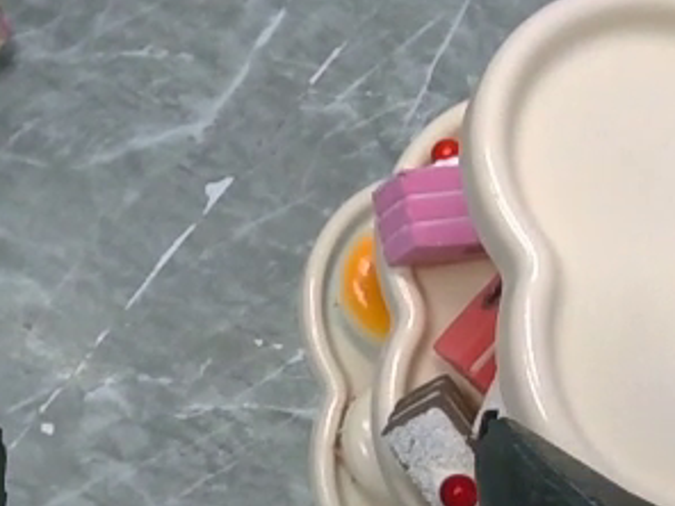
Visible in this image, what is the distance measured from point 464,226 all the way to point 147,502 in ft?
0.741

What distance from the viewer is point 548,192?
28.2 cm

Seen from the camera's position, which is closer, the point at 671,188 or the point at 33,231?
the point at 671,188

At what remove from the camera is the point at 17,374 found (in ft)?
1.503

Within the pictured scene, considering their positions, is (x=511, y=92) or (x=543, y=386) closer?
(x=543, y=386)

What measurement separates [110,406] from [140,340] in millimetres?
39

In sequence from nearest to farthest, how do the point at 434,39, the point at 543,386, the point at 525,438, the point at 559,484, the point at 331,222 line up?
the point at 559,484 → the point at 525,438 → the point at 543,386 → the point at 331,222 → the point at 434,39

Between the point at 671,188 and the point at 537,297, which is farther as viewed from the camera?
the point at 671,188

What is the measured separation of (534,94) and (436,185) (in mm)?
73

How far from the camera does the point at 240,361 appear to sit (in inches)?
19.13

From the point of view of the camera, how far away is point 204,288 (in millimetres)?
494

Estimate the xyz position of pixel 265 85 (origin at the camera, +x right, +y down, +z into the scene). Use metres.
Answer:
(-0.043, -0.098, 0.539)

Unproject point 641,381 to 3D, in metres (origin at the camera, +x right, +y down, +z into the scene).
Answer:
(0.088, 0.038, 0.266)

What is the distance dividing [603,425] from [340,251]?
0.259 metres

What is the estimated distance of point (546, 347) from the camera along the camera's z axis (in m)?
0.260

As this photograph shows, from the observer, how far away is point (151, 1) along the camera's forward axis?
54.0 cm

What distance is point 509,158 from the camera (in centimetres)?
28.0

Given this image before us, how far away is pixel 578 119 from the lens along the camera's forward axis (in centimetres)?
29.0

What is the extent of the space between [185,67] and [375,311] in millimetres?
186

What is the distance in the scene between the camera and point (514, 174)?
280 millimetres

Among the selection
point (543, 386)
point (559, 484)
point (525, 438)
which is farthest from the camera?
point (543, 386)

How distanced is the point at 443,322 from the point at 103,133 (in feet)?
0.792

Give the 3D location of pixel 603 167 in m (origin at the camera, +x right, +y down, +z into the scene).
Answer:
(0.081, -0.026, 0.286)
